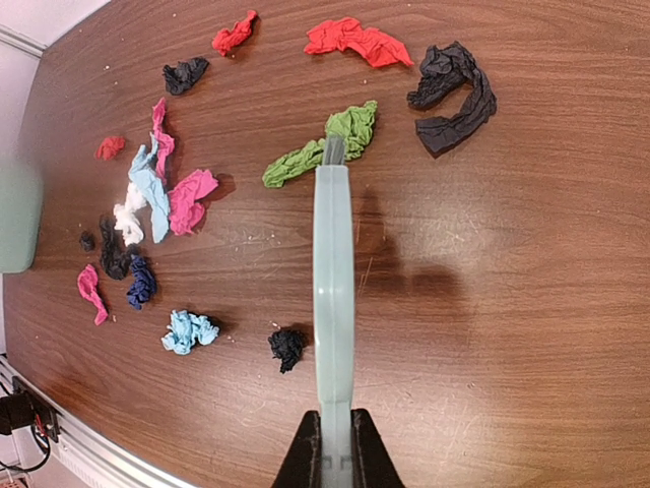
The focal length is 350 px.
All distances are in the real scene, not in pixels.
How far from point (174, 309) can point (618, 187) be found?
403 mm

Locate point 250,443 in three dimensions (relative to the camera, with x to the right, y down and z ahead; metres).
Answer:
(-0.074, 0.187, 0.276)

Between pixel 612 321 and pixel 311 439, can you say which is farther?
pixel 612 321

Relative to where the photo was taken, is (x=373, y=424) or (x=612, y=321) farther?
(x=612, y=321)

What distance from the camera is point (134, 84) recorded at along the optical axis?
36.3 centimetres

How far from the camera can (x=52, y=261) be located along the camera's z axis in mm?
403

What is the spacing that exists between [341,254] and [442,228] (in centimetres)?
17.2

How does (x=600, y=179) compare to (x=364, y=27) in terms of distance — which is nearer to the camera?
(x=600, y=179)

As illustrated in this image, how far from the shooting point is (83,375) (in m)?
0.364

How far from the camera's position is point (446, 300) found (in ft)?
0.767

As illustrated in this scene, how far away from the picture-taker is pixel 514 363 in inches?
8.42

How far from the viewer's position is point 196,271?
0.998 feet

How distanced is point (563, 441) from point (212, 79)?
46.0cm

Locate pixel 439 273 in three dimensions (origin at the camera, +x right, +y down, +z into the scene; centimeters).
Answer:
(7.8, 2.3, 23.7)

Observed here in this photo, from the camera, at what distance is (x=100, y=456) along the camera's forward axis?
0.351 meters

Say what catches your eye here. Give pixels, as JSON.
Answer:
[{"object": "green scrap", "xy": [320, 147]}]

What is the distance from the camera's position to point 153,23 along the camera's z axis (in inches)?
14.46

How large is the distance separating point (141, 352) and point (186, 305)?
0.093m
